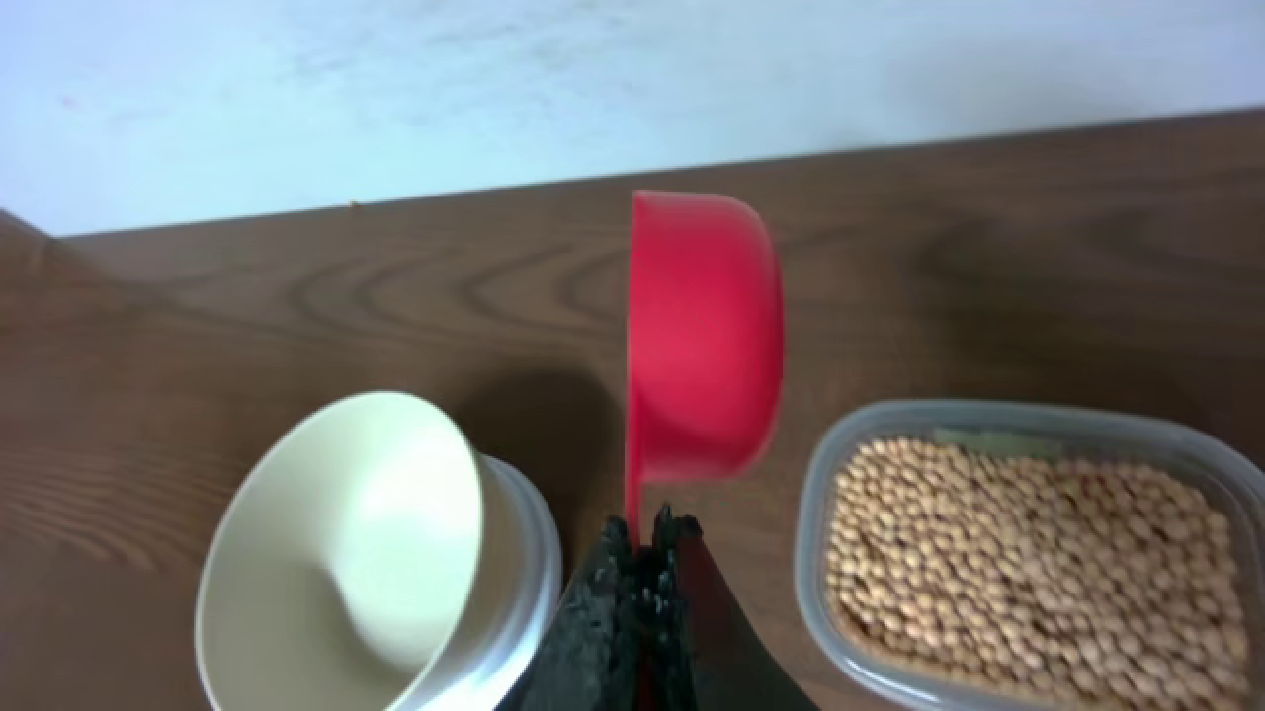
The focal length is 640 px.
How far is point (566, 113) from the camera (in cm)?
45.5
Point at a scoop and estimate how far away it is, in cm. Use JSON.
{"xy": [704, 285], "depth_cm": 9.5}
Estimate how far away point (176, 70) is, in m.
0.491
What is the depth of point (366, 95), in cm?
47.4
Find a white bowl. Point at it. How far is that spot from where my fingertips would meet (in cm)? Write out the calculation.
Where the fingertips would meet: at (625, 587), depth ≈ 9.5 cm
White bowl: at (366, 575), depth ≈ 37.0 cm
Forward = object depth - fingertip depth = 37.0 - 9.5 = 27.5 cm
Right of the fingertips ≈ -15.0 cm
Down from the fingertips ≈ 9.5 cm
Total distance = √(forward² + right² + down²) = √(27.5² + (-15.0)² + 9.5²) = 32.7 cm
